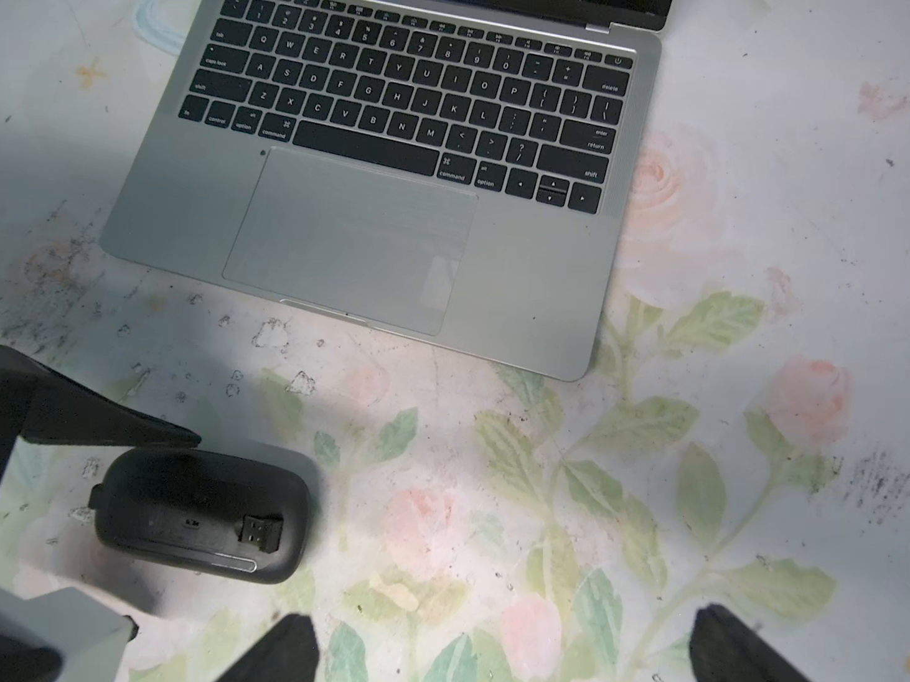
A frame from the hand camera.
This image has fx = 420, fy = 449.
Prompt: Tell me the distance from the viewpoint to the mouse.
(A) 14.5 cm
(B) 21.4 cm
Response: (B) 21.4 cm

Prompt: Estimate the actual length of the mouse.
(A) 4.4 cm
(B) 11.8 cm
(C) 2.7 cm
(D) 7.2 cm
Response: (B) 11.8 cm

